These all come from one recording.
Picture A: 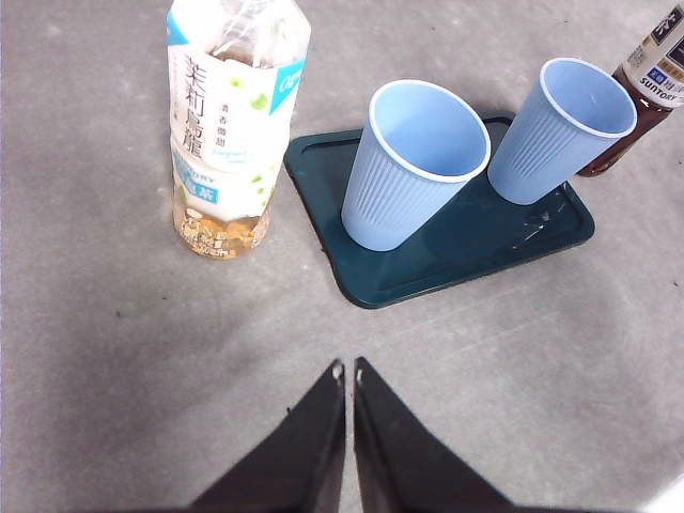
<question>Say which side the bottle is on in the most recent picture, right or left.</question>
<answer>Right.</answer>
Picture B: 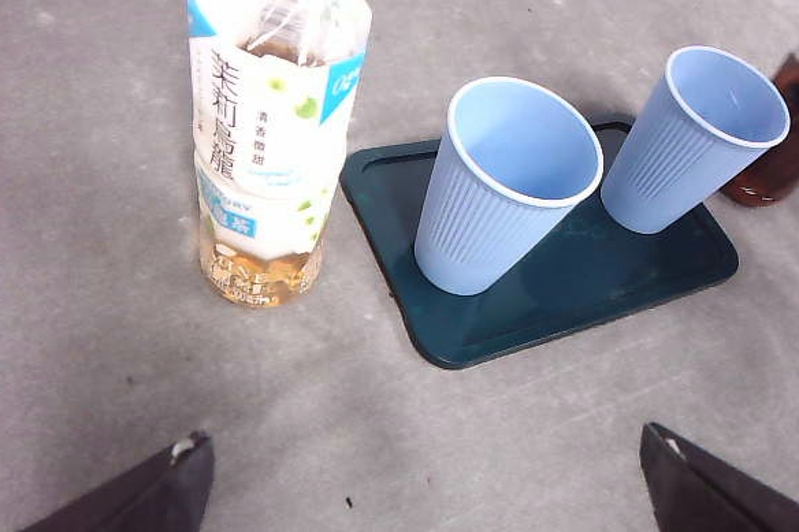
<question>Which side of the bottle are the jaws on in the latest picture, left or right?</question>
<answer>Right.</answer>
